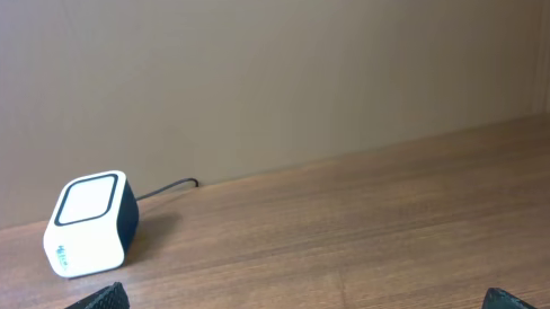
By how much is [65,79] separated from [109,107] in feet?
0.227

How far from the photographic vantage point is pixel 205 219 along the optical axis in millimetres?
532

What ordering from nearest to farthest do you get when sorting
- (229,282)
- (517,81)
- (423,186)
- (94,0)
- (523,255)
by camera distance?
(523,255), (229,282), (423,186), (94,0), (517,81)

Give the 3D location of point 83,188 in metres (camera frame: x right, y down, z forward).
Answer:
(-0.257, 0.047, 0.512)

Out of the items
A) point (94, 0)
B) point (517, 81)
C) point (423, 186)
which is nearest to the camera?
point (423, 186)

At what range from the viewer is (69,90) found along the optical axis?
573 millimetres

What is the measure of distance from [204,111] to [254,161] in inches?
4.60

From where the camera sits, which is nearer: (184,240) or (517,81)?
(184,240)

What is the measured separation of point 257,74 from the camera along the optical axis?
57.5 centimetres

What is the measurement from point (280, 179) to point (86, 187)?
0.907 ft

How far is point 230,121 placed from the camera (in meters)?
0.601

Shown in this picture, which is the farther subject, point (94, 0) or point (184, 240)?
point (94, 0)

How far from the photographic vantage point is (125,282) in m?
0.435

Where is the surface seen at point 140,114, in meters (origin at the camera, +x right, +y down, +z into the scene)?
(-0.209, -0.062, 0.591)

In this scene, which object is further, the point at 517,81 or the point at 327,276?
the point at 517,81

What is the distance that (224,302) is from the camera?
36.6 cm

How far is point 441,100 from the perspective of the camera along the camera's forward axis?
60.2 centimetres

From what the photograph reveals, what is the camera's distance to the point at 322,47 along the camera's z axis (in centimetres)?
56.3

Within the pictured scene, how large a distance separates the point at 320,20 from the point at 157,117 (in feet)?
0.962

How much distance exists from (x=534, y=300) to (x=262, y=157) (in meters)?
0.436

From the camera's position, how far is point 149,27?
1.782ft

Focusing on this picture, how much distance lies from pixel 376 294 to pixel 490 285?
10.1cm

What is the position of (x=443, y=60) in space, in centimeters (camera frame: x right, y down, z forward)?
(27.3, -15.2, 57.6)
